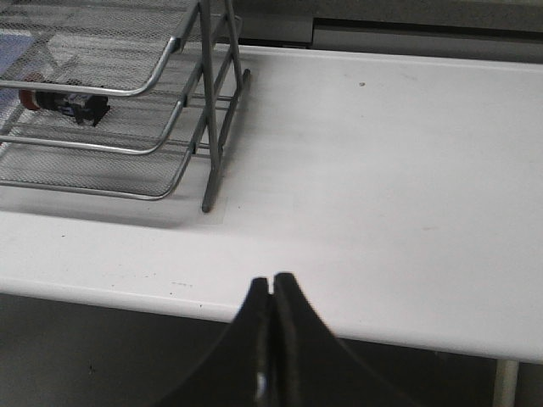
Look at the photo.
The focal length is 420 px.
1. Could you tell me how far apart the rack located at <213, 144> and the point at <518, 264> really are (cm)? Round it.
34 cm
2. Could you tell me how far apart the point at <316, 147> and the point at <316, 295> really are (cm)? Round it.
21 cm
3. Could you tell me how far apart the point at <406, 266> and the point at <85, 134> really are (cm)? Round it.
34 cm
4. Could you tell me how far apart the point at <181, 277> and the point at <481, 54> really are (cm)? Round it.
57 cm
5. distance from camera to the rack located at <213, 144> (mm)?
474 mm
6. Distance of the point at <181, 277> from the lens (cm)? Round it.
41 cm
